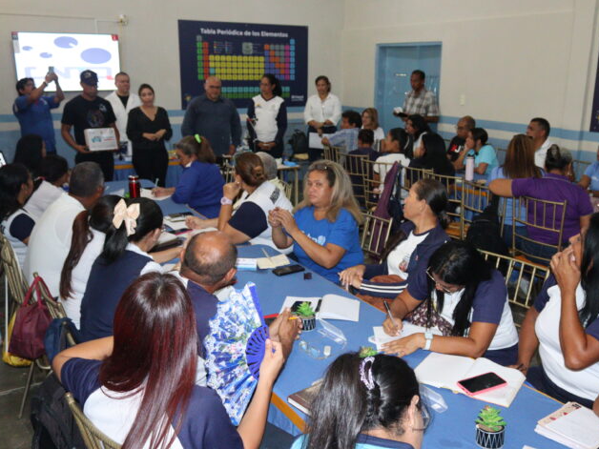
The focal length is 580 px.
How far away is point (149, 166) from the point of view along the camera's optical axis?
258 inches

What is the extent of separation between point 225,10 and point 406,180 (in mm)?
4706

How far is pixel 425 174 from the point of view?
16.9 ft

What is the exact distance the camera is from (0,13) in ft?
23.6

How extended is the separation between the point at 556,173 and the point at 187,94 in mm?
5715

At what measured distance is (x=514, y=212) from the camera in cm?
433

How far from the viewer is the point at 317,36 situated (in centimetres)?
960

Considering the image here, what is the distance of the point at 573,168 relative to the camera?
6.43 metres

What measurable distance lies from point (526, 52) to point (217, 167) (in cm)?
426

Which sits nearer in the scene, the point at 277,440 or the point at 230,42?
the point at 277,440

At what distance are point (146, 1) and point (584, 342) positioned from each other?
302 inches

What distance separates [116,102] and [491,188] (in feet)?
16.0

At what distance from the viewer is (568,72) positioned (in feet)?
21.0

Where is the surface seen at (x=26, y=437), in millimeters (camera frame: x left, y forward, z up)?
(1450, 3113, -1130)

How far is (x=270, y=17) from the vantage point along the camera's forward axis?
9.10 meters

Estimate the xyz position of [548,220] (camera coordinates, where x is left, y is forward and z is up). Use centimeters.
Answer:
(-184, 420, 3)

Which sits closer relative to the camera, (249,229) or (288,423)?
(288,423)

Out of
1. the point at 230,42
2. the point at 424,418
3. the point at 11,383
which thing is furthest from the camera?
the point at 230,42

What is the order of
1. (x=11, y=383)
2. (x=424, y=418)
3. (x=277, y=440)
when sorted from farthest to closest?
1. (x=11, y=383)
2. (x=277, y=440)
3. (x=424, y=418)

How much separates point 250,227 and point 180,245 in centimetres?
45

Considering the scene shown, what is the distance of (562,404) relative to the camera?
75.8 inches

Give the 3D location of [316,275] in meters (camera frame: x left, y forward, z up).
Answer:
(-0.09, 3.16, -0.28)

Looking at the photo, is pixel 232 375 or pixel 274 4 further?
pixel 274 4
